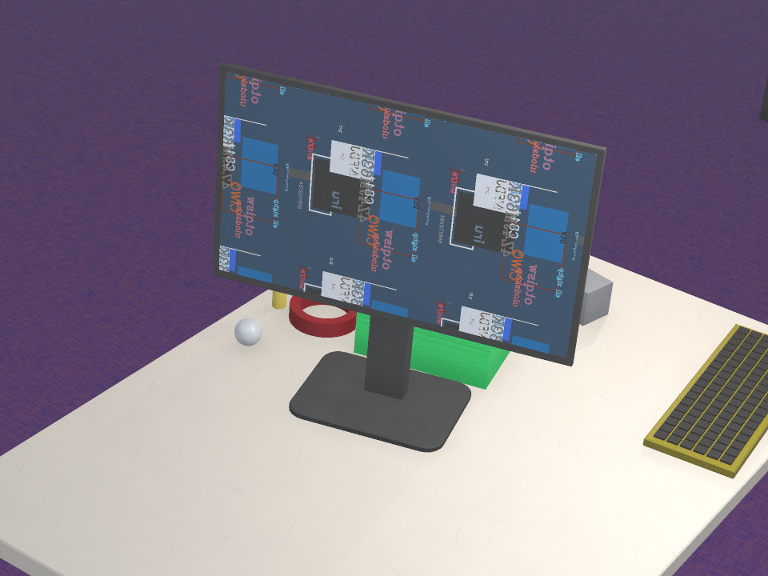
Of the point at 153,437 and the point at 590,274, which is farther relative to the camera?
the point at 590,274

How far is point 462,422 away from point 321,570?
0.38 m

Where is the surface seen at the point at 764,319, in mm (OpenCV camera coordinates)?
(905, 75, 4321)

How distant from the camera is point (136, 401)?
2451 mm

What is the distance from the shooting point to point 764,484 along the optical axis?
12.315 ft

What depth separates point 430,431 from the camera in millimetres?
2424

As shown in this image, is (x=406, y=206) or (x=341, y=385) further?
(x=341, y=385)

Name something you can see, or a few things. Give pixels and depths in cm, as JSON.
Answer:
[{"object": "ball", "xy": [248, 331], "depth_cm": 256.2}]

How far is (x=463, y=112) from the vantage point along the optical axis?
5.18 m

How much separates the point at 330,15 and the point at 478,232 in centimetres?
351.1

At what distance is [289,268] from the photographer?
2.43 m

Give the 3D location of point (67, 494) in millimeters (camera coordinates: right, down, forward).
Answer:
(-395, 257, 2268)

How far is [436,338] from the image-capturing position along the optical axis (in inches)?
99.56

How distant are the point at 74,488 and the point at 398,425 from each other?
0.44 m

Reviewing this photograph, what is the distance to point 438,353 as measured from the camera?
2539 mm

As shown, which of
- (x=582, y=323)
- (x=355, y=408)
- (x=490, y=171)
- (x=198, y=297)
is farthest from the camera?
(x=198, y=297)

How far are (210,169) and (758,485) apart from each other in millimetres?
1749

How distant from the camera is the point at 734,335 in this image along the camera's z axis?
267.9cm
